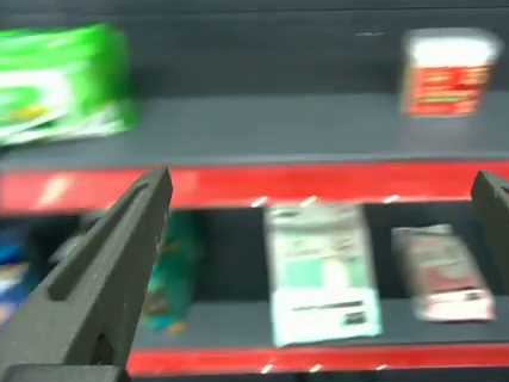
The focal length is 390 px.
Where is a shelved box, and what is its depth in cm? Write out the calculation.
Location: (447, 72)
Opposite edges: (451, 28), (451, 116)
Apparent span = 116 - 28 = 88 px
Actual span: about 9.8 cm
Distance from the camera = focal length * actual span / apparent span = 390 * 9.8 / 88 = 43.4 cm
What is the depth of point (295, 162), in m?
0.41
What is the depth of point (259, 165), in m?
0.41
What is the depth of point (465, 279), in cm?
73.6
